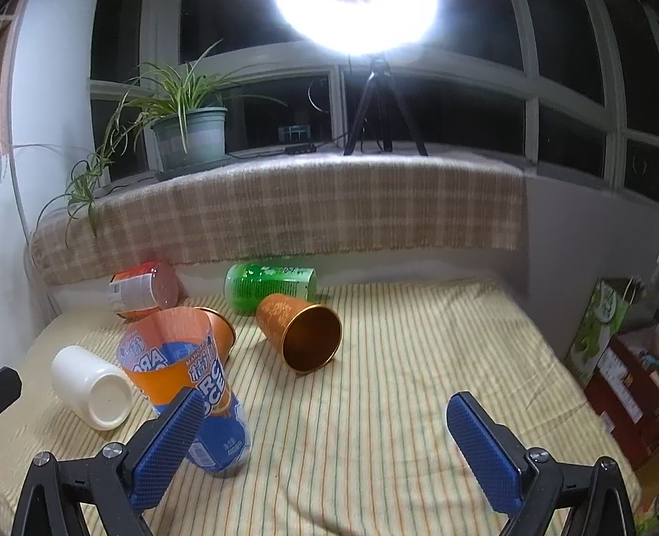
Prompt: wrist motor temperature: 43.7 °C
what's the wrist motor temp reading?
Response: 43.7 °C

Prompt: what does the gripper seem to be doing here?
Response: It looks set up to pick up the cups and containers lying on the striped cloth.

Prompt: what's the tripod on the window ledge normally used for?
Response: holding up a light or camera

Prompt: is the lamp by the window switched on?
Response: Yes, it's lit up brightly.

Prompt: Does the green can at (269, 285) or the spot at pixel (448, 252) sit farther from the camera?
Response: spot at pixel (448, 252)

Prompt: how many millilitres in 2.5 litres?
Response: 2500 ml

